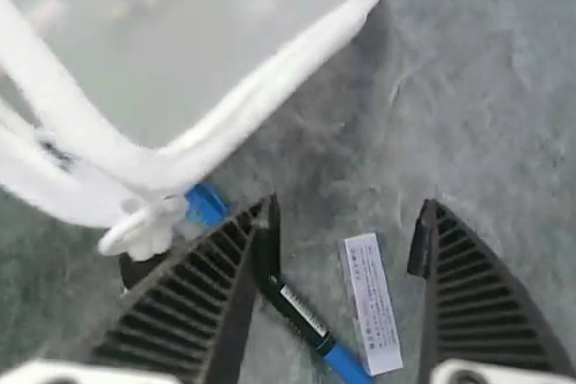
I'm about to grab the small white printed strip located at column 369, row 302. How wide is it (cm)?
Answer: 1.9 cm.
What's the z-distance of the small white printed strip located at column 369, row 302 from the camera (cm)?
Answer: 24.8 cm.
